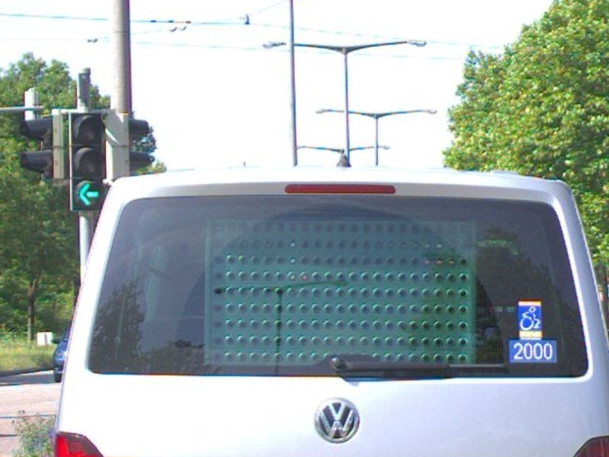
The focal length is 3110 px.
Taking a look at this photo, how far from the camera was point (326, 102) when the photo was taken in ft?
213

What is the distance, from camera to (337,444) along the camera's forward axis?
30.0 feet

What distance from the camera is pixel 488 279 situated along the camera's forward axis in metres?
9.31

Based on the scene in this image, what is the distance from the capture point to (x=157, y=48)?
28885 millimetres

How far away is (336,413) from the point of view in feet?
31.3

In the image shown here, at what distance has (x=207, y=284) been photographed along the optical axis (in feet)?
30.4

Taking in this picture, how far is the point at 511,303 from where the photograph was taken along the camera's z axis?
30.3 feet

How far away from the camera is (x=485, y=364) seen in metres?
9.22
